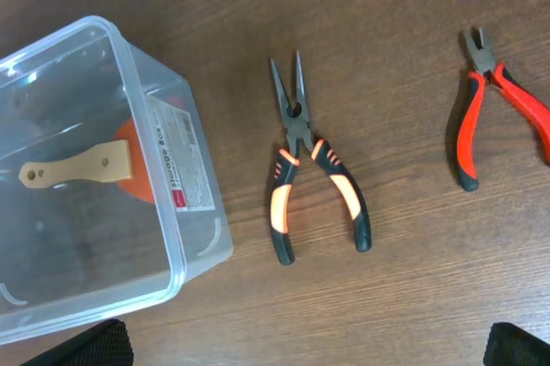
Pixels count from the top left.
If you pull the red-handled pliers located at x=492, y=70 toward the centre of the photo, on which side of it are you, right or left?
left
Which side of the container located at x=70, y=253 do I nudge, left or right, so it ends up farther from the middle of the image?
right
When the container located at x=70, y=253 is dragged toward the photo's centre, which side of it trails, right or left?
left
